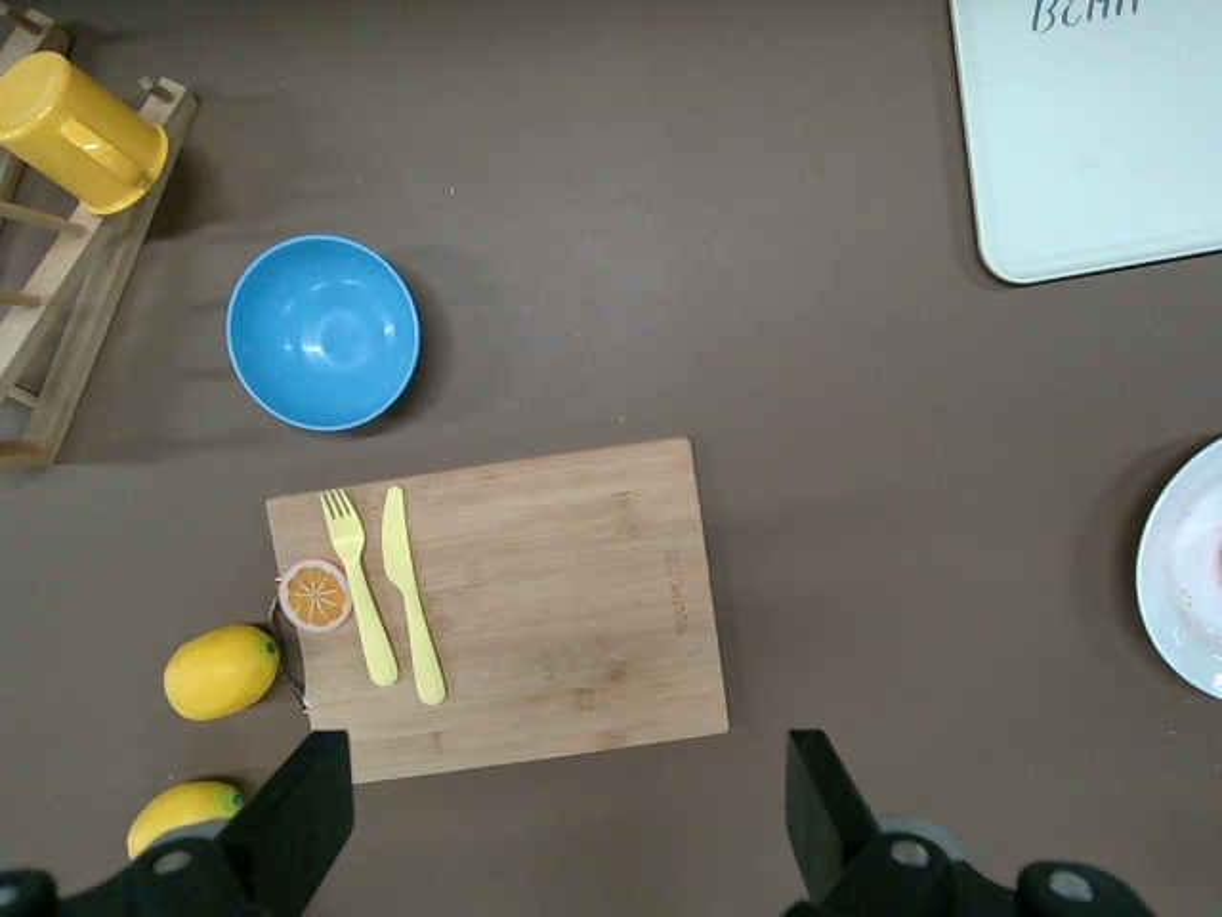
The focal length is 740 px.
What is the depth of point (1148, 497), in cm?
57.8
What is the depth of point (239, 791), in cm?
60.5
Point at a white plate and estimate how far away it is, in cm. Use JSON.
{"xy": [1180, 539], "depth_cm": 57.6}
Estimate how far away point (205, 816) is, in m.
0.562
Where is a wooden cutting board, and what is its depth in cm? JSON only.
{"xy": [562, 564], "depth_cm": 56.9}
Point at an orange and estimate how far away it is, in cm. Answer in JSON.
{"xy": [316, 597], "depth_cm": 57.0}
